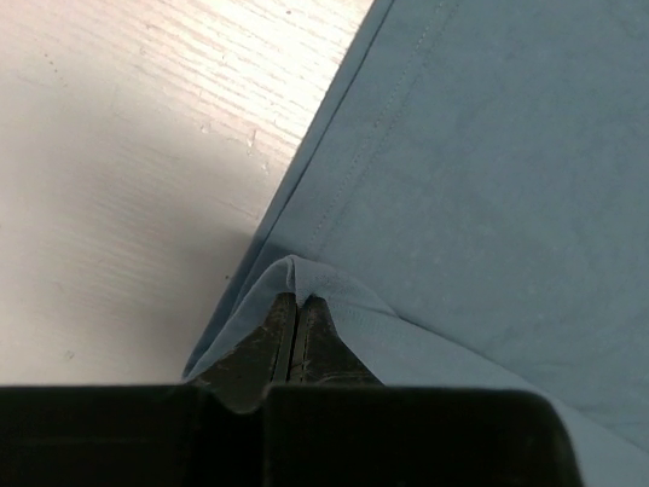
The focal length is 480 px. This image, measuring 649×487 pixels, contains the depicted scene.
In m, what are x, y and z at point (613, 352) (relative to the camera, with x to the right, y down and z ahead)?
(0.149, 0.056, 0.243)

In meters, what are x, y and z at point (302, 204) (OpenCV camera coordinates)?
(-0.009, -0.016, 0.201)

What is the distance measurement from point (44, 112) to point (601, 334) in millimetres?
272

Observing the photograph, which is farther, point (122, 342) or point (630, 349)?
point (630, 349)

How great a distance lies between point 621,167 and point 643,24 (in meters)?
0.061

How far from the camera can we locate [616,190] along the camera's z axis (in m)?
0.223

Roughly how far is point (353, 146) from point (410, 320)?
8.4 cm

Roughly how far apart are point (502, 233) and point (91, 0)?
192 mm

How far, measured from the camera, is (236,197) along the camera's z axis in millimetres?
196

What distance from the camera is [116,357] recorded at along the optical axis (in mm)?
203

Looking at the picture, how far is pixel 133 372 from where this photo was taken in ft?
0.673

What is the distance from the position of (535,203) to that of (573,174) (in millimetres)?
22

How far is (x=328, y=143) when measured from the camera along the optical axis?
0.197m

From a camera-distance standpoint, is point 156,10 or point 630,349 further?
point 630,349

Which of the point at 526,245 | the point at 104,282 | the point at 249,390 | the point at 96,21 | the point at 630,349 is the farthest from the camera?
the point at 630,349

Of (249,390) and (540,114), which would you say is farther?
(540,114)

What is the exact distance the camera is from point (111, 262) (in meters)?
0.194

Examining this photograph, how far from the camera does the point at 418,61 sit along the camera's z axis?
0.195 metres

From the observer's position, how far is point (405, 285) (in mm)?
217

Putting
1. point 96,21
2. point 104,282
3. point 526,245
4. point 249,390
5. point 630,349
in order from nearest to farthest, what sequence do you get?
point 249,390 < point 96,21 < point 104,282 < point 526,245 < point 630,349

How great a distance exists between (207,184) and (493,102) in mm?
126

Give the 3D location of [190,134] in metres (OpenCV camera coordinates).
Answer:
(-0.053, -0.043, 0.188)

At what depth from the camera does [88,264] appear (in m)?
0.192
